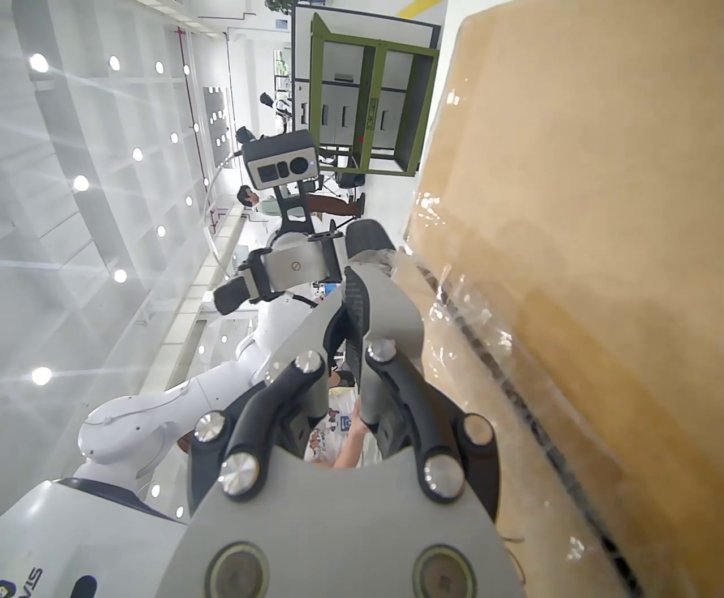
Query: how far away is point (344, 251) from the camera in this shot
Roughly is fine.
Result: Its depth is about 23 cm.
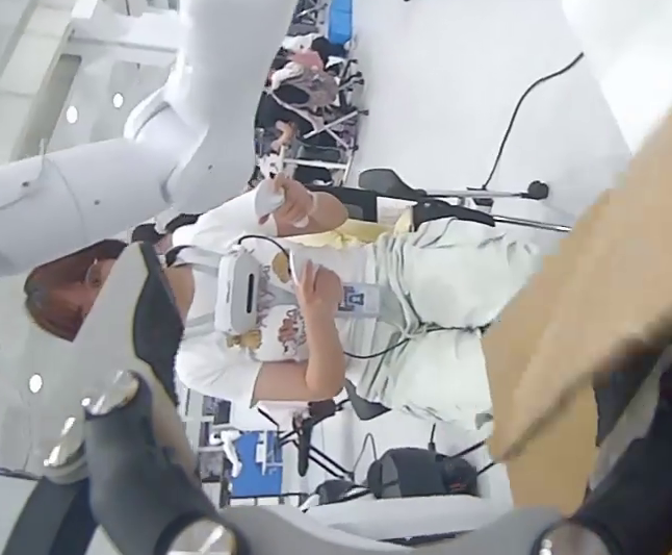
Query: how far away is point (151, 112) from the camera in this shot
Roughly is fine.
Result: Its depth is about 45 cm.
